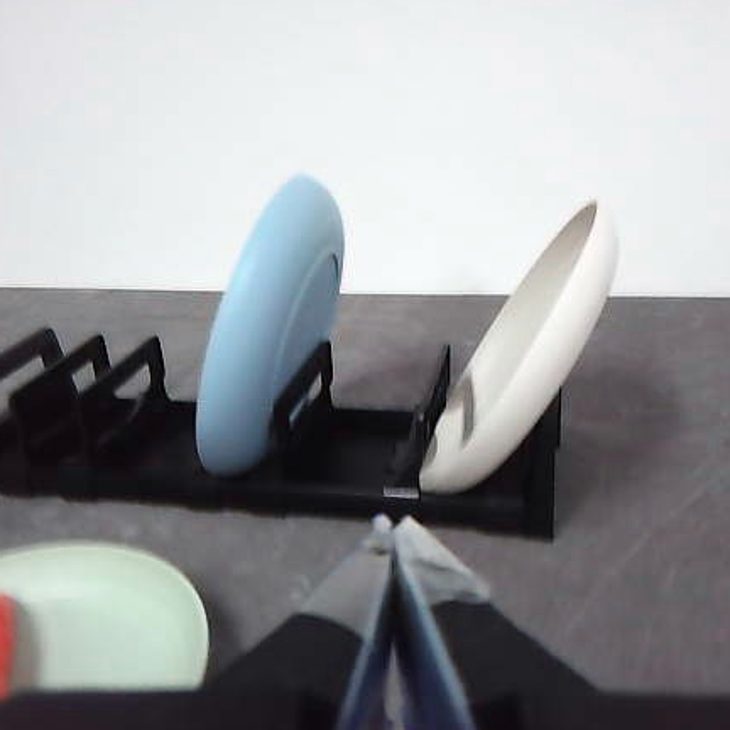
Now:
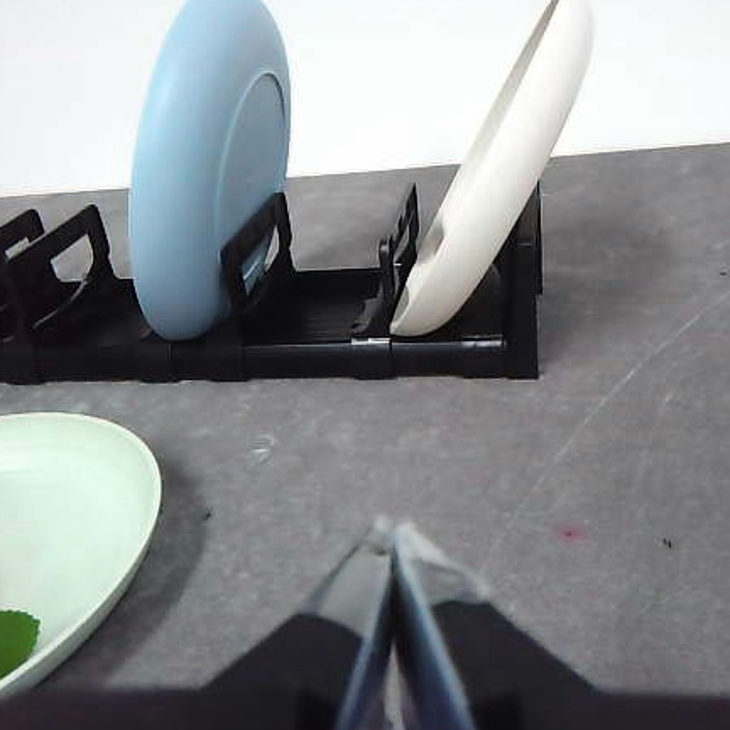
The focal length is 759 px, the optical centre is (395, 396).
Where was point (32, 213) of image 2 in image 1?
[99, 339]
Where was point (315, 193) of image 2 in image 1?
[351, 313]
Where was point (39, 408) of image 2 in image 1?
[93, 530]
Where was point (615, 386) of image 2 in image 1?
[624, 557]
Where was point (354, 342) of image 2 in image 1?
[386, 491]
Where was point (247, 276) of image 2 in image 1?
[292, 415]
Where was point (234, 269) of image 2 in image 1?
[283, 416]
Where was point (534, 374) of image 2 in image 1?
[549, 537]
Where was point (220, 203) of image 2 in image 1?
[278, 365]
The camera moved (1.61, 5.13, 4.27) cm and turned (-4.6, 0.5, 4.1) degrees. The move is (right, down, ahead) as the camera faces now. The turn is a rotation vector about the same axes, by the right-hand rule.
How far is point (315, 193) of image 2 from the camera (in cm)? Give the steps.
Same point in image 1: (351, 313)
Lens distortion: small
With the camera's turn undone = (351, 313) rotated by (4.6, -0.5, -4.1) degrees = (336, 254)
Disparity in y = 254 - 193 = 61 px
Pixels from centre = 254 - 396 = -142 px
Depth = (focal length * move down - pixels from centre * move ahead) / disparity = (759 * 5.13 - (-142) * 4.27) / 61 = (3893.67 - (-606.34)) / 61 = 4500.01 / 61 = 73.8 cm
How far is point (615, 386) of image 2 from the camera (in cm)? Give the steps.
Same point in image 1: (624, 557)
Lens distortion: small
With the camera's turn undone = (624, 557) rotated by (4.6, -0.5, -4.1) degrees = (623, 478)
Disparity in y = 478 - 386 = 92 px
Pixels from centre = 478 - 396 = 82 px
Depth = (focal length * move down - pixels from centre * move ahead) / disparity = (759 * 5.13 - 82 * 4.27) / 92 = (3893.67 - 350.14) / 92 = 3543.53 / 92 = 38.5 cm
